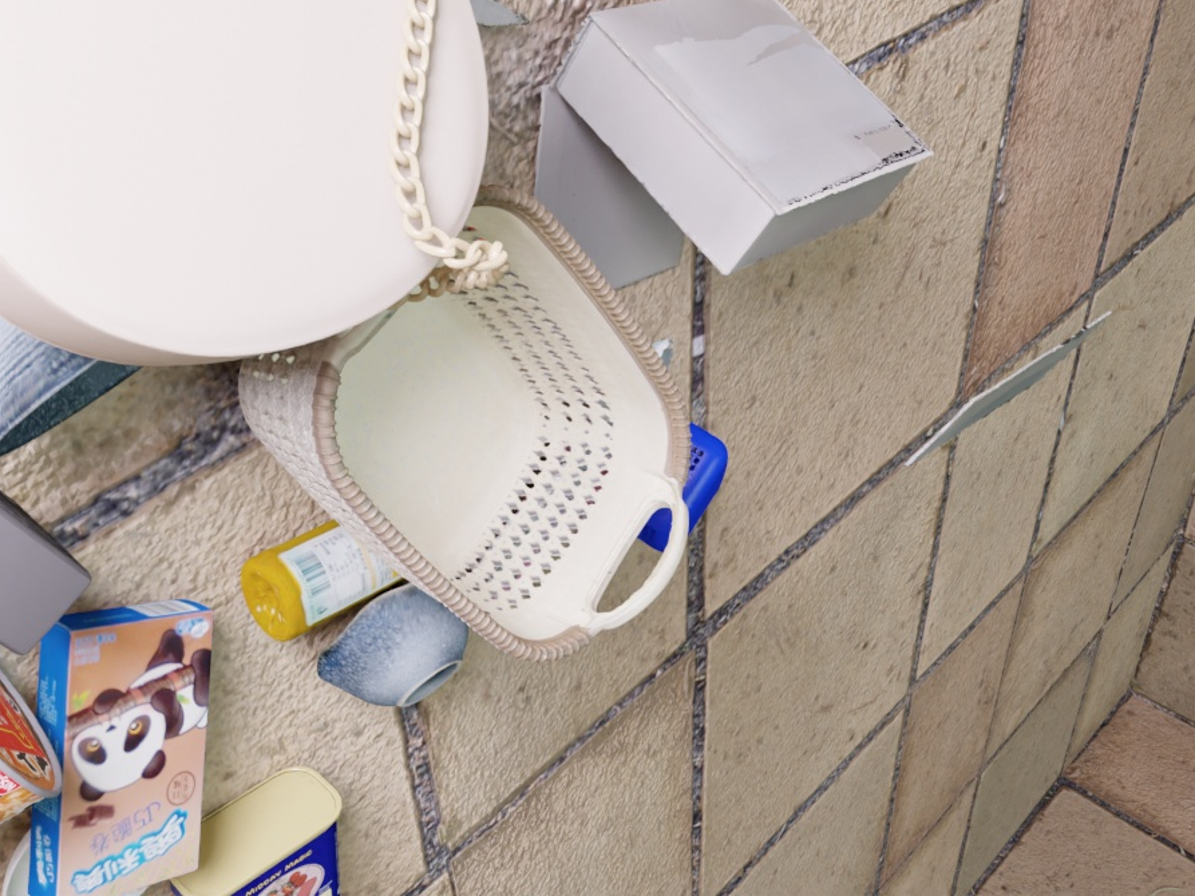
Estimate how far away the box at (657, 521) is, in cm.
83.3
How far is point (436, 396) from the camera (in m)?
0.581
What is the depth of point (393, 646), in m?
0.753
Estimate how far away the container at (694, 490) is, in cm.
92.0
